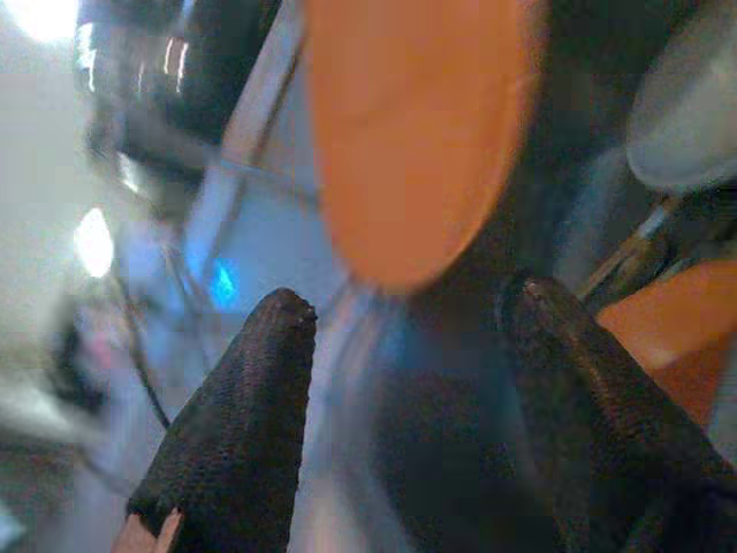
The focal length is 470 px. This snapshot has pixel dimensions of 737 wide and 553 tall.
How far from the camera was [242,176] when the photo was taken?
1.727 feet

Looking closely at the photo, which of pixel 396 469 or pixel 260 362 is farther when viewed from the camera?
pixel 396 469

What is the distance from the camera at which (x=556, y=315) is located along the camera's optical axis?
8.0 centimetres

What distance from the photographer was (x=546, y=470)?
78 mm

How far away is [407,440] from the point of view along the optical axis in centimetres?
43.3

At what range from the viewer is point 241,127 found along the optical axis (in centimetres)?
53.4

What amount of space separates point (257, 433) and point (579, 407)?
48 millimetres

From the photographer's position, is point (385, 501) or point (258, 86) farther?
point (258, 86)

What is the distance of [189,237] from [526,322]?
1.605 ft

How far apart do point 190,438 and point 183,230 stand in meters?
0.492

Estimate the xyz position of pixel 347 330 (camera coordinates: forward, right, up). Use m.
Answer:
(0.561, -0.030, -0.063)

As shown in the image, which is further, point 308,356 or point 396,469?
point 396,469

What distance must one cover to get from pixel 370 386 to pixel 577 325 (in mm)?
424

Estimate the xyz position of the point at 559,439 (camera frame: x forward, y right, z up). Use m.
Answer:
(0.075, 0.030, -0.026)

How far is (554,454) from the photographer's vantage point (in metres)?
0.076

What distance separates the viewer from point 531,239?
0.511 m

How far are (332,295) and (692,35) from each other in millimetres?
427

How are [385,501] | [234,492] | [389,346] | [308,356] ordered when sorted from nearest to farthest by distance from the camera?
[234,492] < [308,356] < [385,501] < [389,346]

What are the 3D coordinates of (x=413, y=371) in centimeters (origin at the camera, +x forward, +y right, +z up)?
(47.5, 4.2, -9.6)

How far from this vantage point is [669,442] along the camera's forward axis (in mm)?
59

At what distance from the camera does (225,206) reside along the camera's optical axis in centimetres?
52.8

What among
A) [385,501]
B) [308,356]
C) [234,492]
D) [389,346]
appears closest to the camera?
[234,492]

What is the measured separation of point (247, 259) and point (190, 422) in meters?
0.498
